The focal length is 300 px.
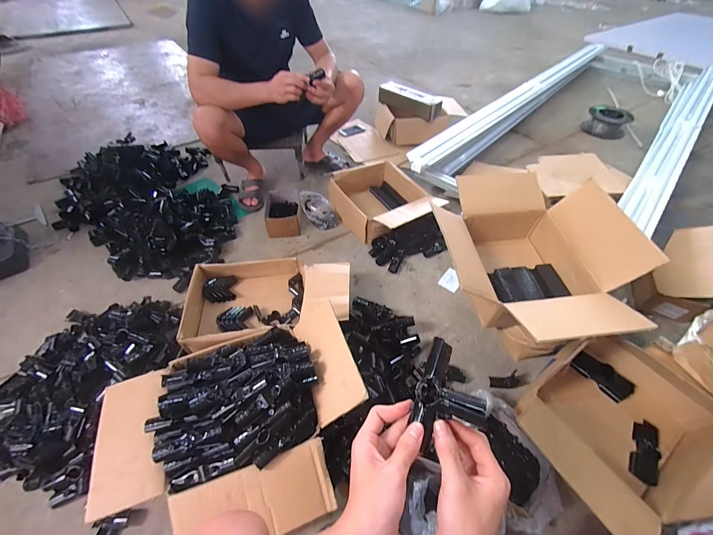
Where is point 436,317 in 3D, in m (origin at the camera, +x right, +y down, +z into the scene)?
(0.264, 0.166, 1.005)

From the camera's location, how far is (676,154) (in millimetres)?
1262

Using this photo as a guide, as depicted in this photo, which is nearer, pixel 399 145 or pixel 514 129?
pixel 399 145

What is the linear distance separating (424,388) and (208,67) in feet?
3.98

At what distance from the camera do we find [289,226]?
3.997 ft

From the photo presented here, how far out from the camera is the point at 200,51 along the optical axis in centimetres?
106.1

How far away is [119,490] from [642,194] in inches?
67.83

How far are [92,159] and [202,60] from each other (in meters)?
0.85

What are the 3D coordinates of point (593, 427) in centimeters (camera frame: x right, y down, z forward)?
(58.7, 39.7, 75.0)

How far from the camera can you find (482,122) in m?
1.49

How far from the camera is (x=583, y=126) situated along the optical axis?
1.82m

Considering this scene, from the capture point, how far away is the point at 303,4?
107.9 centimetres

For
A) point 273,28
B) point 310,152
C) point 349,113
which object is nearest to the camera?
point 273,28

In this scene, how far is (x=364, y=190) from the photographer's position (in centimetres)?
142.6

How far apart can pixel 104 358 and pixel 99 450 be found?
0.812 ft

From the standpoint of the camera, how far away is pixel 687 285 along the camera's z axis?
894 mm

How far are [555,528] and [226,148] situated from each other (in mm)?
1471

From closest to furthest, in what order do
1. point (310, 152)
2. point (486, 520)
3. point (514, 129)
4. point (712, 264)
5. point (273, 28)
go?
point (486, 520)
point (712, 264)
point (273, 28)
point (310, 152)
point (514, 129)

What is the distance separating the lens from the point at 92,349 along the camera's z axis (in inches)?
33.62

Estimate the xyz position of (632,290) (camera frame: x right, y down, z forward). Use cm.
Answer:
(94.3, 7.9, 103.5)

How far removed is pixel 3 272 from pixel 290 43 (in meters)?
1.37

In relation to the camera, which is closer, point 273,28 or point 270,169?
point 273,28

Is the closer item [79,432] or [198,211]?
[79,432]
